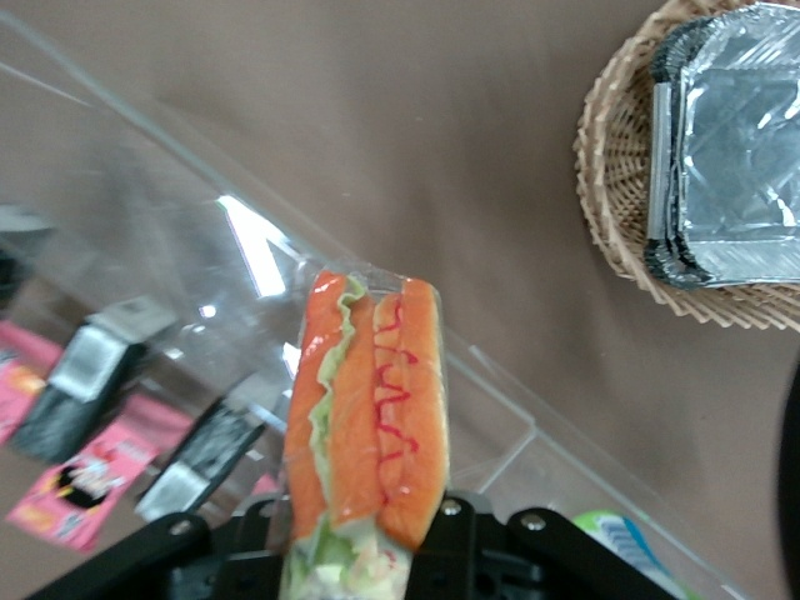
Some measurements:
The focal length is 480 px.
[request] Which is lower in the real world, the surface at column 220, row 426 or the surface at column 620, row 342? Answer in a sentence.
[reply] It's the surface at column 620, row 342.
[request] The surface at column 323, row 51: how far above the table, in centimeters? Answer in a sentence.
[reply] It's 0.0 centimeters up.
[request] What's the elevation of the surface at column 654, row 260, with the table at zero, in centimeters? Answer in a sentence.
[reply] Its height is 6.8 centimeters.
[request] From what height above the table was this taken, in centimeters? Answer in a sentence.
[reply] It's 36.3 centimeters up.
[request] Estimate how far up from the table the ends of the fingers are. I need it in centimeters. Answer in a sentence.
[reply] The drop is 22.2 centimeters.
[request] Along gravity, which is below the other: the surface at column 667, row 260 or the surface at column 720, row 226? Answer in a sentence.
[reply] It's the surface at column 720, row 226.
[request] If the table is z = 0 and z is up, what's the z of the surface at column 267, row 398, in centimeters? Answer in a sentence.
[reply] It's 14.0 centimeters up.
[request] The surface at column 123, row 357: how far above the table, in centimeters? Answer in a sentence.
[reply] It's 14.2 centimeters up.
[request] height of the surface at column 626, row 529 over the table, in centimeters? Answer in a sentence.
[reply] It's 16.4 centimeters up.
